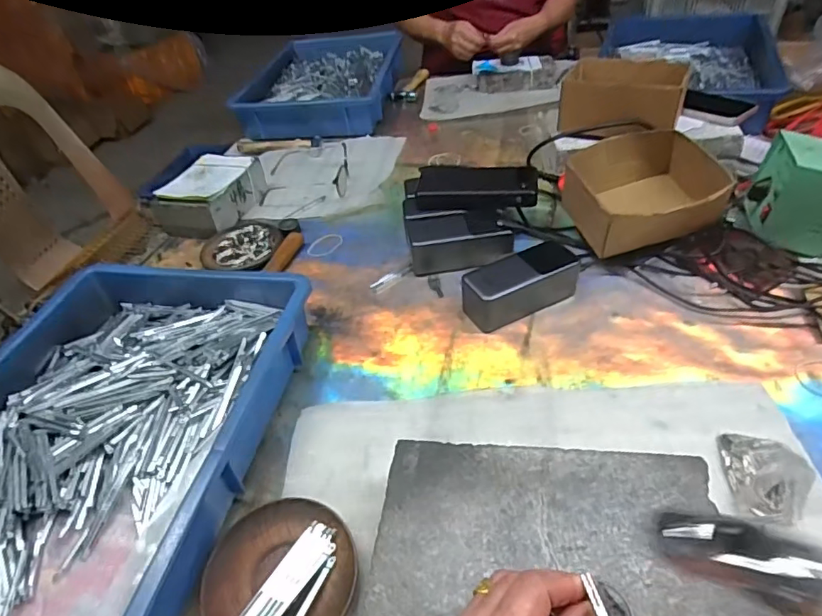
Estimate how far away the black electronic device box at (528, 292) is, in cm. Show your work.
Endpoints: (462, 309), (578, 259)
True size ≈ 14.3 cm
Size in pixels = √((578 - 462)² + (309 - 259)²) = 126 px
Focal length ≈ 520 px
Depth = focal length × true size / size in pixels = 520 × 14.3 / 126 = 59.0 cm
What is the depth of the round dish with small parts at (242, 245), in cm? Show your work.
Endpoints: (203, 245), (279, 245)
True size ≈ 10.7 cm
Size in pixels = 279 - 203 = 76 px
Depth = focal length × true size / size in pixels = 520 × 10.7 / 76 = 73.2 cm
